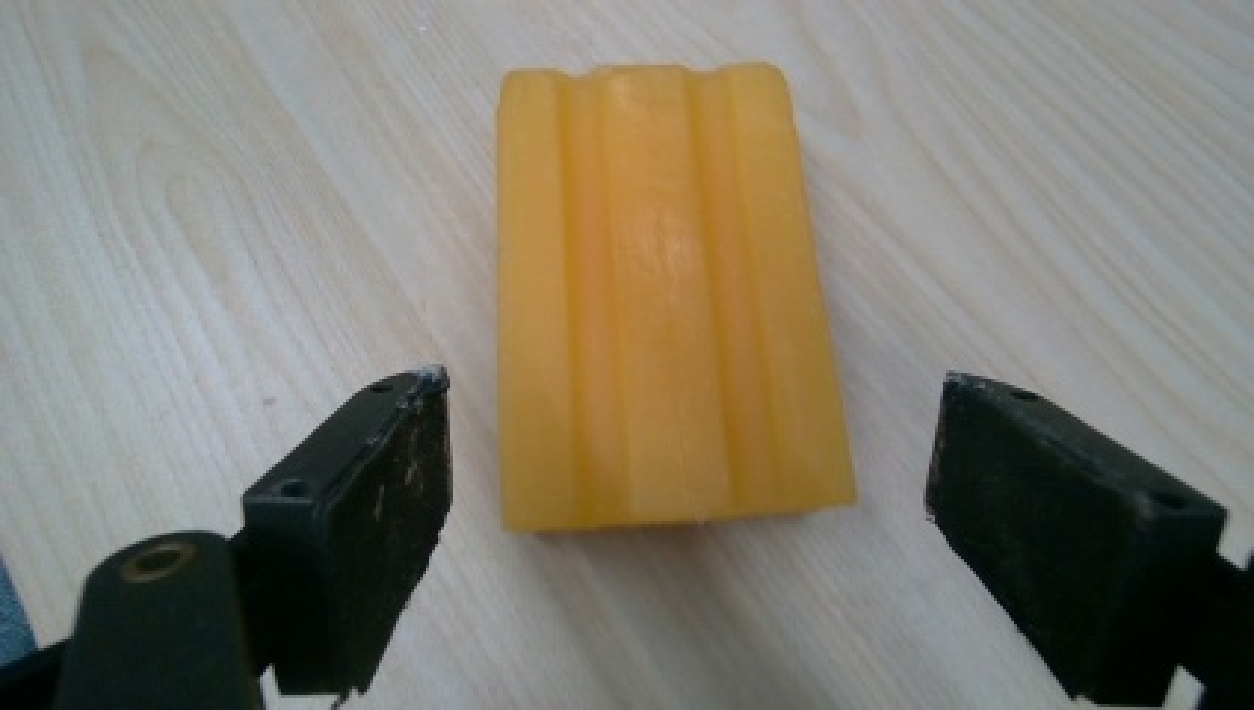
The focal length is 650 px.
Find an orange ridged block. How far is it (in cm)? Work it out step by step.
Position in the image: (666, 273)
Opposite edges: (497, 303), (819, 283)
Apparent size = √((819 − 497)² + (303 − 283)²) = 323 px
Actual size ≈ 7.0 cm
Depth = focal length × actual size / apparent size = 650 × 7.0 / 323 = 14.1 cm
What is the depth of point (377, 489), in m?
0.072
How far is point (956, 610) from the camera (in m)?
0.154
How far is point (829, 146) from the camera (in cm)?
18.7
